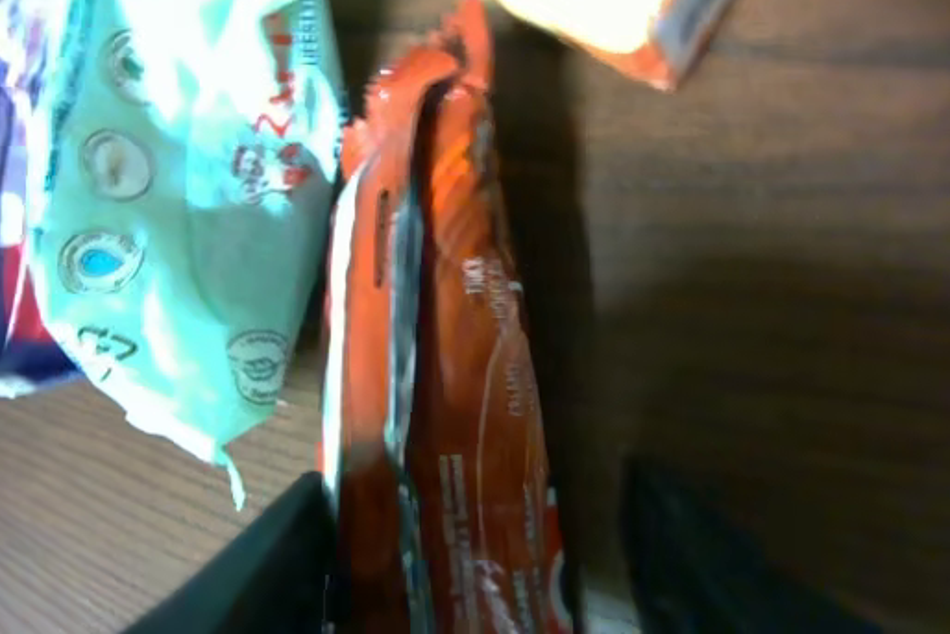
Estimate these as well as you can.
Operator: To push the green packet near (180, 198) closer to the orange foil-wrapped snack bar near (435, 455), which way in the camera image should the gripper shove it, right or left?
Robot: right
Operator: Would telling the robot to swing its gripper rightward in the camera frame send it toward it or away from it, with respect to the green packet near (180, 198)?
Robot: away from it
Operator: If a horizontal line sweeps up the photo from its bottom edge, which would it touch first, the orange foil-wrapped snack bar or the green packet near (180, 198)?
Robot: the orange foil-wrapped snack bar
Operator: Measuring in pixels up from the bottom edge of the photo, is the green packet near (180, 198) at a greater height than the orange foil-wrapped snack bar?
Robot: yes
